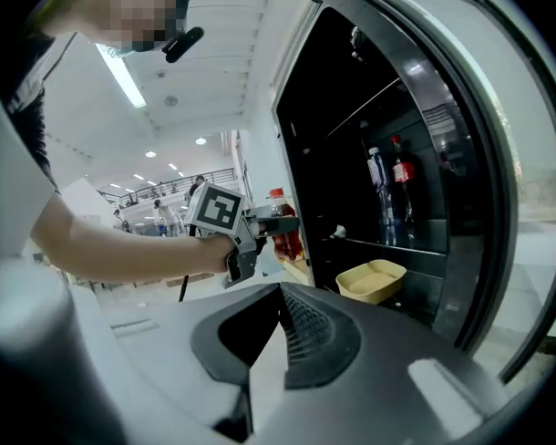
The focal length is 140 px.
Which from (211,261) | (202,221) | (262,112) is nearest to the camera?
(202,221)

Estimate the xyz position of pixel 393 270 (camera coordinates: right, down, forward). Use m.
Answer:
(0.303, 0.130, 0.293)

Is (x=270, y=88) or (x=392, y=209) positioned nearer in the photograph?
(x=392, y=209)

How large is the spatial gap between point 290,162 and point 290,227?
0.216m

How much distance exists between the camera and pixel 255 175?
2.915 meters

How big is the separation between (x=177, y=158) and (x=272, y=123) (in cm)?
511.9

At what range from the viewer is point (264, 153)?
2.012m

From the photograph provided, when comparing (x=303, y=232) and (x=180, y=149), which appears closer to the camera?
(x=303, y=232)

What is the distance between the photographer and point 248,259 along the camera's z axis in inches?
8.81

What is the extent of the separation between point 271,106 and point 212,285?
2.457 metres

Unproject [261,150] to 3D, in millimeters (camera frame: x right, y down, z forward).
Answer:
(-288, -1214, 2140)

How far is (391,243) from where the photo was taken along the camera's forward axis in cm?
34.6

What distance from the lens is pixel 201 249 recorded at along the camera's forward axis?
0.188 metres

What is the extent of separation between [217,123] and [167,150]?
12.734 ft

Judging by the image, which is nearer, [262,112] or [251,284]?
[251,284]

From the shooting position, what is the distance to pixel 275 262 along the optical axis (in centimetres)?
156.2

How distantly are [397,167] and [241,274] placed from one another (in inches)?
17.08

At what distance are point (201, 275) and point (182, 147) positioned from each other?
523.5 centimetres

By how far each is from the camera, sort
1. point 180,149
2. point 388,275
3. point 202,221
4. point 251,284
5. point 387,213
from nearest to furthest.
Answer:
point 202,221
point 388,275
point 387,213
point 251,284
point 180,149

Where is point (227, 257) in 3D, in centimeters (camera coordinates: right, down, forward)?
(-7.8, 5.5, 20.6)

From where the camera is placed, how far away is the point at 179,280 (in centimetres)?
167.4

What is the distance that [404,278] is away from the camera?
249 mm

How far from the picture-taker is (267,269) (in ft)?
5.043
